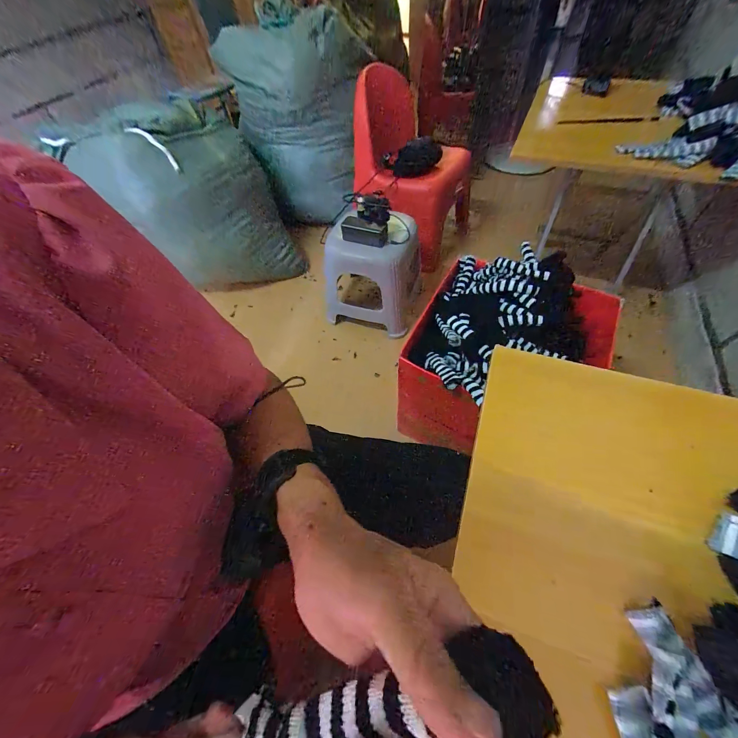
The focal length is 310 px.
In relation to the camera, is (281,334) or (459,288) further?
(281,334)

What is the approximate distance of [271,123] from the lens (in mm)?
1339

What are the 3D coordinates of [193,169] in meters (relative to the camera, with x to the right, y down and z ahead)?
(-0.639, -0.724, 1.131)

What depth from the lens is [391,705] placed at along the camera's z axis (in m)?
0.13

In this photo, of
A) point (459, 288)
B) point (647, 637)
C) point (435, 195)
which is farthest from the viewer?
point (435, 195)

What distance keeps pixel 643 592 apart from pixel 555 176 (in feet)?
4.62

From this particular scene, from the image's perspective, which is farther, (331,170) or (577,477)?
(331,170)

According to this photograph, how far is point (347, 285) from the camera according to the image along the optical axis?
1286 mm

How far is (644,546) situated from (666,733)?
12.8 centimetres

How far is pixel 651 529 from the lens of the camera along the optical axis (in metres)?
0.30

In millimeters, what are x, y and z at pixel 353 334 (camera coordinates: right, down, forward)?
(-57, -123, 1119)

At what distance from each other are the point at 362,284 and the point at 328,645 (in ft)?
3.98

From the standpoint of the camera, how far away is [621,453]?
0.33 meters

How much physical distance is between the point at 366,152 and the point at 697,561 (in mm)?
1455

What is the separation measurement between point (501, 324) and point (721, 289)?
0.84 m

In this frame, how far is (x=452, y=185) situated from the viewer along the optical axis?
4.098ft

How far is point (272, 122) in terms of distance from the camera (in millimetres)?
1335

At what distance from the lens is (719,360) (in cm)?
87.1

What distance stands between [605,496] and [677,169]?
2.705ft

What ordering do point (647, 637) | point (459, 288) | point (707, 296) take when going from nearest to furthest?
point (647, 637) → point (459, 288) → point (707, 296)

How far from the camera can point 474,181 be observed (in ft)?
4.67

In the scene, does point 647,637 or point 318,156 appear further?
point 318,156

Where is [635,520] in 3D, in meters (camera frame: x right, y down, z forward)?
(0.259, 0.148, 0.303)
